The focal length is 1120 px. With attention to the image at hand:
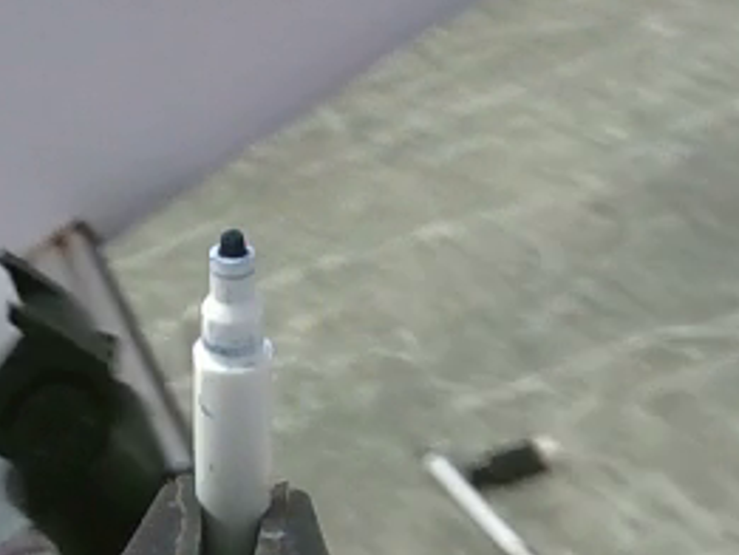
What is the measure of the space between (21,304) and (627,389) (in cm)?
26.6

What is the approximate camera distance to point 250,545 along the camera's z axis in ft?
0.405

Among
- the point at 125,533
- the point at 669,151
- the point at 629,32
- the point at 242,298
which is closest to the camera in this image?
the point at 242,298

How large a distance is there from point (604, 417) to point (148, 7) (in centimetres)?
41.6

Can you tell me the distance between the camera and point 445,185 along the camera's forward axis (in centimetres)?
65.9

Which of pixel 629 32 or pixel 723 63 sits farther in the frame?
pixel 629 32

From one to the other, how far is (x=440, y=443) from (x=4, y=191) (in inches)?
15.31

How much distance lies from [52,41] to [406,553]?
0.420 m

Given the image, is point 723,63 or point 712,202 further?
point 723,63

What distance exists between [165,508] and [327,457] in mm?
419

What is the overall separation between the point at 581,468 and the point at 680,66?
0.275m

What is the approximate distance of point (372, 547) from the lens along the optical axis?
1.619 feet

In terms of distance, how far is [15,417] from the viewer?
17.67 inches

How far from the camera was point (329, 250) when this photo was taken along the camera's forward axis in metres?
0.658

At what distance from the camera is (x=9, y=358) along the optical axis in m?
0.440

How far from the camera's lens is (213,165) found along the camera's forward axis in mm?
808

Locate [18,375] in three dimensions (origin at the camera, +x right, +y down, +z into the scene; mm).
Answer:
(-144, 40, 444)

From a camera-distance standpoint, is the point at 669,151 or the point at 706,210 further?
the point at 669,151

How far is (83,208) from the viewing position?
78.0 centimetres

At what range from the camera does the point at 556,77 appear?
693 millimetres

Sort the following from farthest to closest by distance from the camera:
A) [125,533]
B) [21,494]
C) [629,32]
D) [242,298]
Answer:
1. [629,32]
2. [125,533]
3. [21,494]
4. [242,298]

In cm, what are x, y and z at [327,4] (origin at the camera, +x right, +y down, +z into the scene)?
(-3.1, -18.6, 78.4)

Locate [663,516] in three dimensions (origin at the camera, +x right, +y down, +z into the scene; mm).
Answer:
(117, 96, 450)
